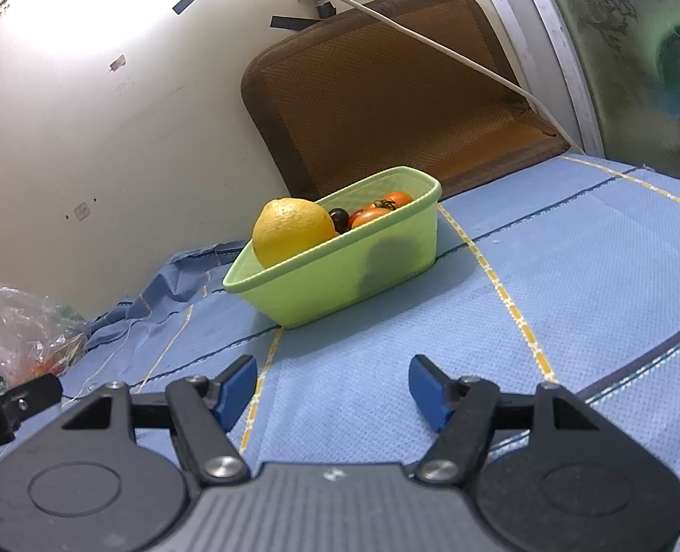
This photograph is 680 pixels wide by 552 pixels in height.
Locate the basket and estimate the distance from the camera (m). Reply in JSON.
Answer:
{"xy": [340, 275], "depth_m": 0.246}

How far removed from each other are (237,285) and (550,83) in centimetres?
52.3

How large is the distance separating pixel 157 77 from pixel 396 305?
493 millimetres

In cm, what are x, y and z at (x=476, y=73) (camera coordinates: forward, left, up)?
(44.6, -20.0, 29.4)

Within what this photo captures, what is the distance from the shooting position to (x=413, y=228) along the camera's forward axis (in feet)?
0.770

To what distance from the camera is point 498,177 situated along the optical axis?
0.372 metres

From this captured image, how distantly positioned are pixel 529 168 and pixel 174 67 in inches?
19.67

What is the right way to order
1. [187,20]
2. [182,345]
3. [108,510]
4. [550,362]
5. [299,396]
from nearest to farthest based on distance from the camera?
[108,510]
[550,362]
[299,396]
[182,345]
[187,20]

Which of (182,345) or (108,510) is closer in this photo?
(108,510)

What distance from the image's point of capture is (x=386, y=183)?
1.236ft

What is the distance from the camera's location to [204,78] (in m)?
0.453

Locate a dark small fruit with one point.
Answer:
[338, 216]

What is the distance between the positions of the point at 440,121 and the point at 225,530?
52.5 cm

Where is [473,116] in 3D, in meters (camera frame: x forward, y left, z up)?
(0.471, -0.196, 0.231)

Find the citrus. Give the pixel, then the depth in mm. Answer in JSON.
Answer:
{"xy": [293, 231], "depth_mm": 268}

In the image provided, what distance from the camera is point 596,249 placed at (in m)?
0.182

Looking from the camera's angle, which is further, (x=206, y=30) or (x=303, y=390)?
(x=206, y=30)

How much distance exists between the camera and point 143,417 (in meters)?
0.083

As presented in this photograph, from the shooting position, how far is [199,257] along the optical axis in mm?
551

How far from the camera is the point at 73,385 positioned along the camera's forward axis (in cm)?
39.8
